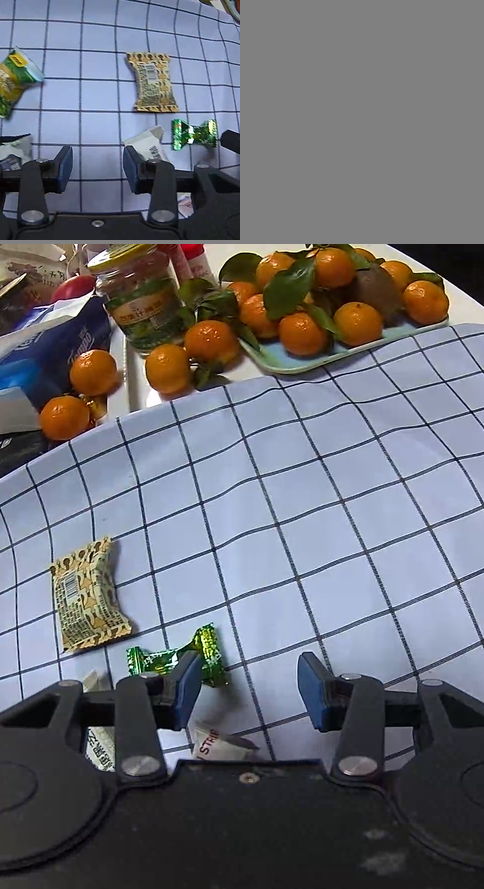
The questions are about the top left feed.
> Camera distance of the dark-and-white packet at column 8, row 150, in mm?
180
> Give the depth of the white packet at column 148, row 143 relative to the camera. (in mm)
213
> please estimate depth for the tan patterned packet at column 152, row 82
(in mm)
229
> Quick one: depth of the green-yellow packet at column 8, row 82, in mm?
188
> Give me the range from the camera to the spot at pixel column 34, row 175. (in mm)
84
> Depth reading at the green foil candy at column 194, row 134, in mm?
233
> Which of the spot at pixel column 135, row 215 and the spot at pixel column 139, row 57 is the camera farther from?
spot at pixel column 139, row 57
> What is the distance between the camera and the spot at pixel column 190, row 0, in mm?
262
